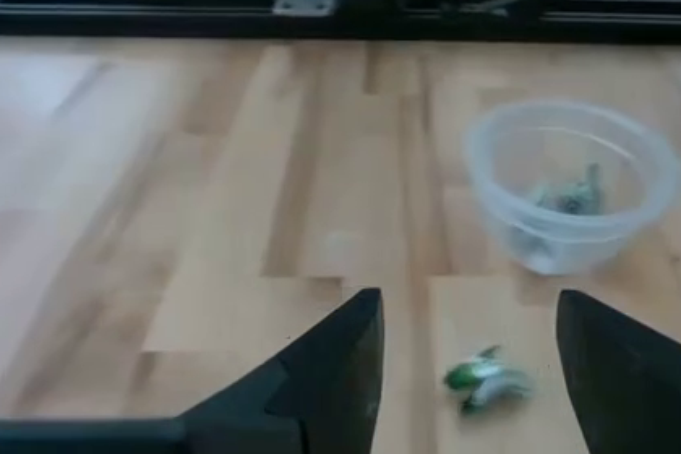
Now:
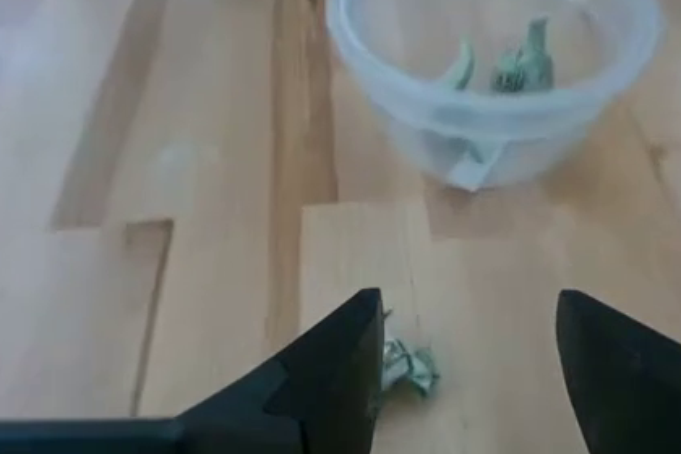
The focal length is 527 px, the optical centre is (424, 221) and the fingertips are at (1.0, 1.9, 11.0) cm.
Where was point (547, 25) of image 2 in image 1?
[599, 168]
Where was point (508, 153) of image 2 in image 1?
[569, 252]
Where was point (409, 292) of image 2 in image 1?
[504, 338]
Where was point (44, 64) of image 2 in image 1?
[241, 167]
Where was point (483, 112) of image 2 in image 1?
[555, 222]
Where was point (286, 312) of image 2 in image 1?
[424, 350]
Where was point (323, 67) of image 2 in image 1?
[436, 180]
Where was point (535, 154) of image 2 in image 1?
[589, 255]
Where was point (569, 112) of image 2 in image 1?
[615, 229]
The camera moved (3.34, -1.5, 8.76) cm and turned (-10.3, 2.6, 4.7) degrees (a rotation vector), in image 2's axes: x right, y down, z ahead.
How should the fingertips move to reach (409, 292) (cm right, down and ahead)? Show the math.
Match in image 1: (504, 338)
Lens distortion: small
With the camera's turn undone = (504, 338) rotated by (10.3, -2.6, -4.7) degrees = (483, 235)
Disparity in x = 483 - 409 = 74 px
Pixels from centre = 483 - 424 = 59 px
Depth = (focal length × move right - pixels from centre × move ahead) / disparity = (527 × 3.34 - 59 × 8.76) / 74 = (1760.18 - 516.84) / 74 = 1243.34 / 74 = 16.8 cm
Right of the camera = (x - centre x) × depth / focal length = (409 - 424) × 16.8 / 527 = -0.5 cm
Down from the camera = (y - centre y) × depth / focal length = (292 - 221) × 16.8 / 527 = 2.3 cm
From the fingertips = (right, down, depth) - fingertips = (-0.5, 2.3, 16.8) - (1.0, 1.9, 11.0) = (-1.5, 0.4, 5.8) cm
Would the fingertips close on that exact spot? no
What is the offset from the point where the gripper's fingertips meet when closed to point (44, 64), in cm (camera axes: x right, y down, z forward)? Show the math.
Match in image 1: (241, 167)
Lens distortion: small
With the camera's turn undone = (241, 167) rotated by (10.3, -2.6, -4.7) degrees = (199, 84)
Disparity in x = 199 - 44 = 155 px
Pixels from centre = 199 - 424 = -225 px
Depth = (focal length × move right - pixels from centre × move ahead) / disparity = (527 × 3.34 - (-225) × 8.76) / 155 = (1760.18 - (-1971)) / 155 = 3731.18 / 155 = 24.1 cm
Right of the camera ≈ -17.6 cm
Down from the camera ≈ -7.3 cm
From the fingertips = (right, down, depth) - fingertips = (-17.6, -7.3, 24.1) - (1.0, 1.9, 11.0) = (-18.6, -9.2, 13.1) cm
Would the fingertips close on that exact spot? no
